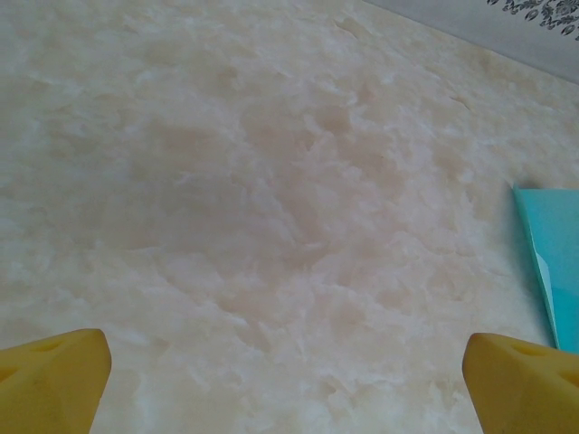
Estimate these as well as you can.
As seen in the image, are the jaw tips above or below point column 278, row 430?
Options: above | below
above
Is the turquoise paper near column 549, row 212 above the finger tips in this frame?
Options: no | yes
yes
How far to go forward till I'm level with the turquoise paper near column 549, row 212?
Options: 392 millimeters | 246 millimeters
246 millimeters
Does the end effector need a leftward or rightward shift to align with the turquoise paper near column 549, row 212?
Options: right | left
right
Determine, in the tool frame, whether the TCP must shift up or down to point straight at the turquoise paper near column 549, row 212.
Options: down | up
down
